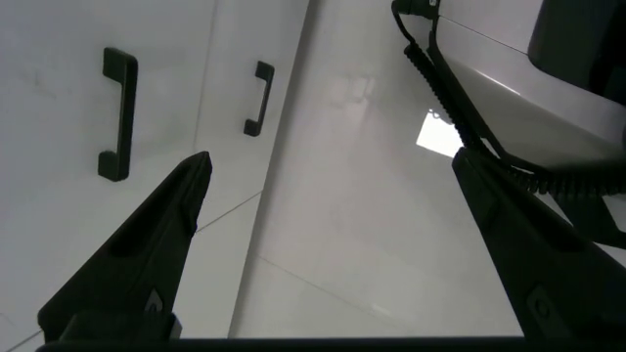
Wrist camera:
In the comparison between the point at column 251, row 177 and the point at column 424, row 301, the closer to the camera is the point at column 251, row 177.
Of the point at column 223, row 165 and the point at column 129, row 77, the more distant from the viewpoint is the point at column 223, row 165.
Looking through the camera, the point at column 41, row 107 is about 8.0 inches away.
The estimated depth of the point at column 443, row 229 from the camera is 23.9 inches.
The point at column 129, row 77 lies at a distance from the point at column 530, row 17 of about 14.3 inches.
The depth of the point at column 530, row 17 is 12.2 inches.
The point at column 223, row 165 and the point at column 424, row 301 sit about 19.8 inches from each other.
